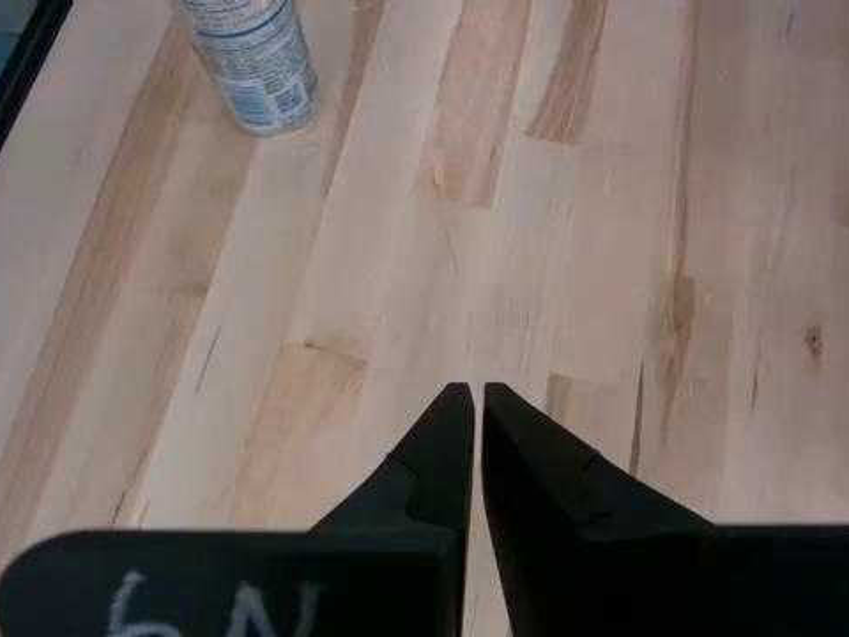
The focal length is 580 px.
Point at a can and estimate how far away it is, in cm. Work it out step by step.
Position in the image: (250, 45)
Edge pixels: (209, 72), (306, 45)
Span in pixels = √((306 - 209)² + (72 - 45)²) = 101 px
True span ≈ 4.8 cm
Depth = focal length · true span / span in pixels = 580 · 4.8 / 101 = 27.6 cm
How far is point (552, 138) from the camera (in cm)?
31.8
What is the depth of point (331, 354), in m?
0.28
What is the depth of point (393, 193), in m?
0.31
